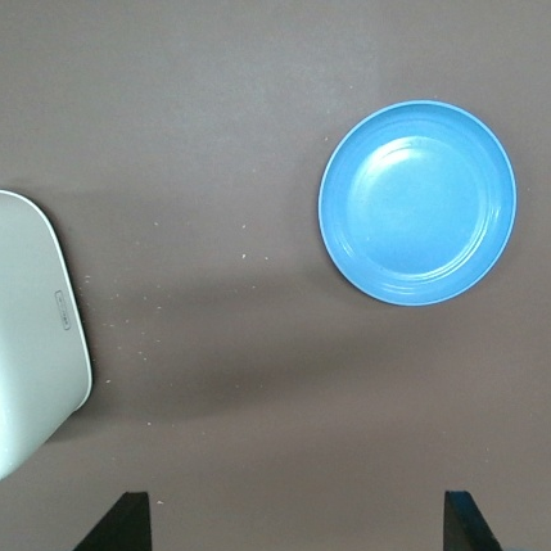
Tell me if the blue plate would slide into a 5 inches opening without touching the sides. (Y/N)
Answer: N
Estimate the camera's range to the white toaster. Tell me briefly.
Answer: 14.7 inches or so.
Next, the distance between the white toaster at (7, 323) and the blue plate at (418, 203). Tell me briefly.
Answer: Straight line: 14.8 inches.
